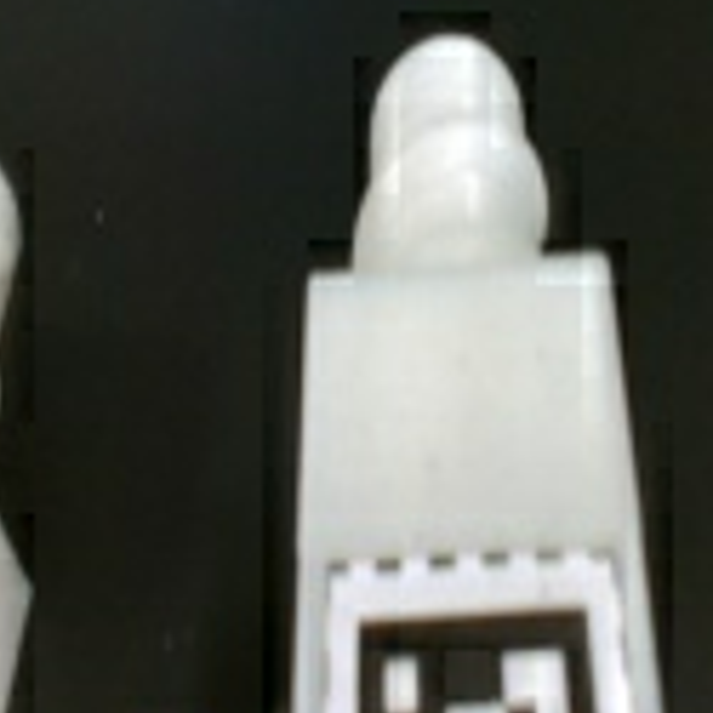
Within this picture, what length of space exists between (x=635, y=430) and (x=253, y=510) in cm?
5.2

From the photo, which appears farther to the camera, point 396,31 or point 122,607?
point 396,31

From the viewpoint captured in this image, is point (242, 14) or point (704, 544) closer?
point (704, 544)

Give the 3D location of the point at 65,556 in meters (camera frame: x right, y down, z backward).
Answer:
(-0.039, 0.015, -0.125)

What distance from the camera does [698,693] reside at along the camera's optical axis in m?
0.106

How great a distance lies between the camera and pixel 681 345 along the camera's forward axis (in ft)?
0.404

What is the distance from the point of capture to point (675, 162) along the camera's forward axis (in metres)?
0.135

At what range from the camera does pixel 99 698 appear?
11.6cm

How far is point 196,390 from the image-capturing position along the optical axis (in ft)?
0.432

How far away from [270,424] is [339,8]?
5.1cm

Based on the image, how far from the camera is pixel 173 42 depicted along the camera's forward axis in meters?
0.160

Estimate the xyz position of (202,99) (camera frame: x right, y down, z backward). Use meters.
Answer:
(-0.026, -0.025, -0.154)

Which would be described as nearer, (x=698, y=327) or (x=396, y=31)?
(x=698, y=327)

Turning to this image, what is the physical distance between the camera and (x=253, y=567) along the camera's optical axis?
0.120 metres

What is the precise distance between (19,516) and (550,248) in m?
0.078

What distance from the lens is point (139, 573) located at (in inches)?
4.81

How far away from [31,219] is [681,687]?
0.349ft
